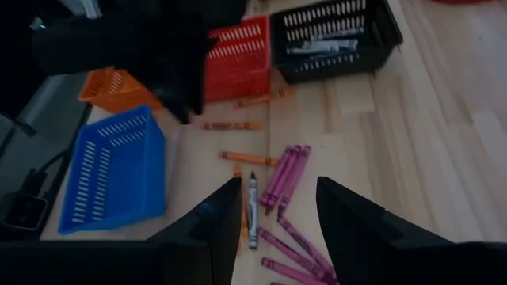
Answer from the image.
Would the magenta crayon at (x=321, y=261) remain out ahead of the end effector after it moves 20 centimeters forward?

No

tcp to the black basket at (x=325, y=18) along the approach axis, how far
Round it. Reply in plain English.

Depth-wise, along the approach, the black basket at (x=325, y=18) lies in front of the fingers by 32 centimeters.

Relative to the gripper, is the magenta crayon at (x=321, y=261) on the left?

No

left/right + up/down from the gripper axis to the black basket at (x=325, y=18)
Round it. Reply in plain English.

Aligning the claw with the black basket at (x=325, y=18) in the gripper frame takes 9 centimeters right and 9 centimeters up.

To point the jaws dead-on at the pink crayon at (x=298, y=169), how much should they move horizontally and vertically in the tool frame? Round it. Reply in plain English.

The sideways and vertical offset from the gripper's axis to the pink crayon at (x=298, y=169) is 4 centimeters right and 8 centimeters down.

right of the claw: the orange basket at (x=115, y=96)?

No

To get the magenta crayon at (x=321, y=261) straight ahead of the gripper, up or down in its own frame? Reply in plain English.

For pointing at the magenta crayon at (x=321, y=261), the required vertical shift in the tool frame is down.

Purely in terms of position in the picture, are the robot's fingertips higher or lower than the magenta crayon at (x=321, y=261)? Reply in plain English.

In the picture, the robot's fingertips appear higher than the magenta crayon at (x=321, y=261).

